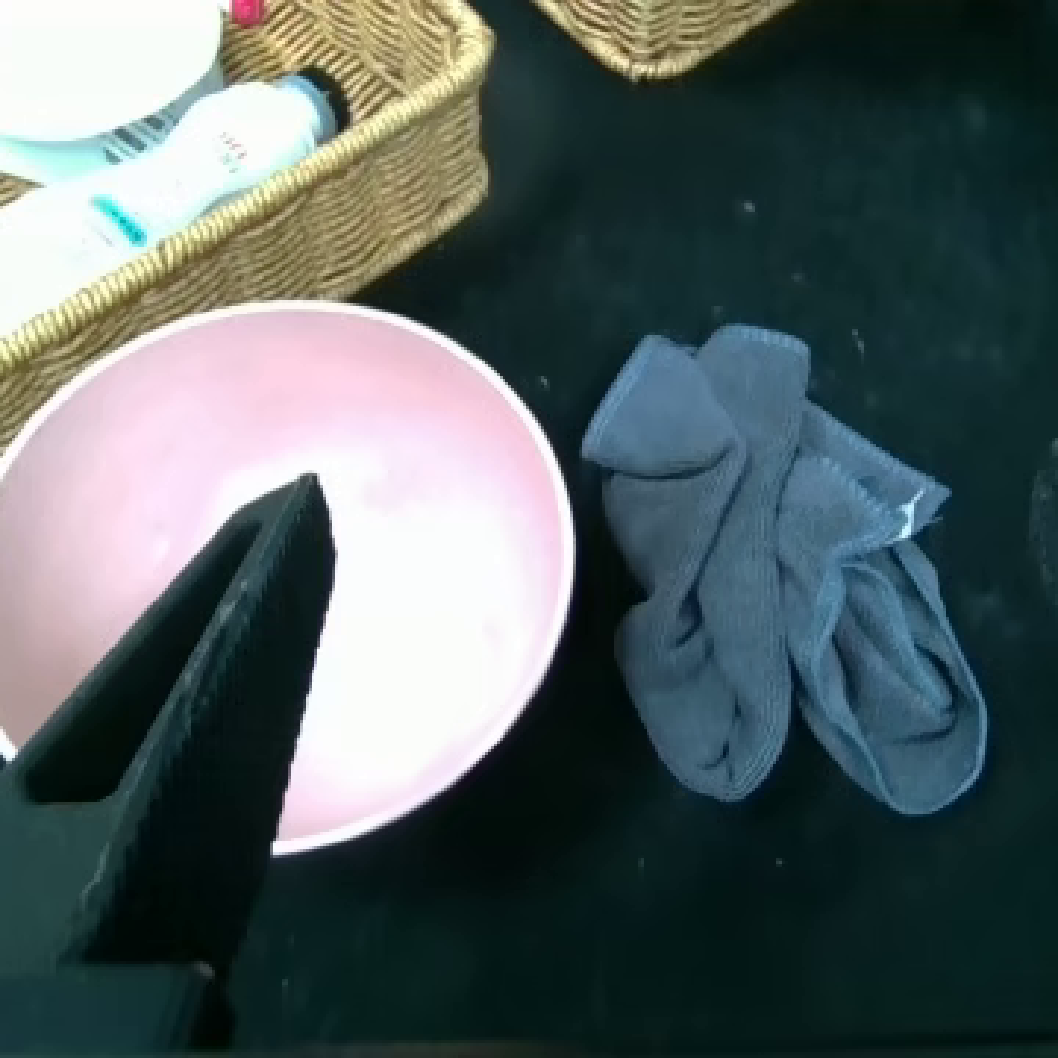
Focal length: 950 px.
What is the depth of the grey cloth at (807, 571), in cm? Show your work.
True size ≈ 8.4 cm
Edges: (642, 601), (922, 551)
Size in pixels = √((922 − 642)² + (601 − 551)²) = 284 px
Distance = focal length × true size / size in pixels = 950 × 8.4 / 284 = 28.1 cm
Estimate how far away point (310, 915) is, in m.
0.27
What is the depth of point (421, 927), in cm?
26.5
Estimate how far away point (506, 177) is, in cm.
37.4
